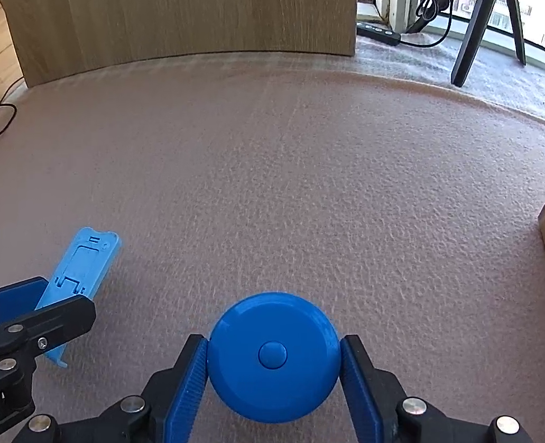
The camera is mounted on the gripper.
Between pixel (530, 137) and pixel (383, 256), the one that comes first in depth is pixel (383, 256).
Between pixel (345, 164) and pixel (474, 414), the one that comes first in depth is pixel (474, 414).
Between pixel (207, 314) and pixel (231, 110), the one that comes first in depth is pixel (207, 314).
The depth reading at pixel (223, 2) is 0.30 metres.
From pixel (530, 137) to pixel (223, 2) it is 0.34 metres.
